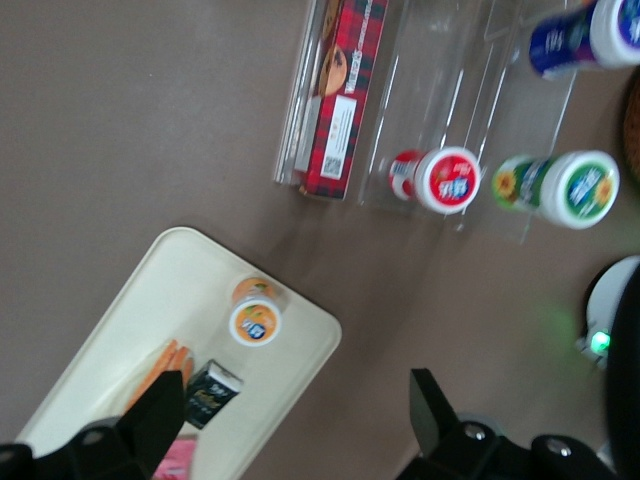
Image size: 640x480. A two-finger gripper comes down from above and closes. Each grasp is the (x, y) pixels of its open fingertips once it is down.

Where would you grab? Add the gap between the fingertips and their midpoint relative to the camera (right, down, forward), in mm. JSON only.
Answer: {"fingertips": [[220, 315], [287, 307]], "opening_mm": 76, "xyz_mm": [-80, 81, 438]}

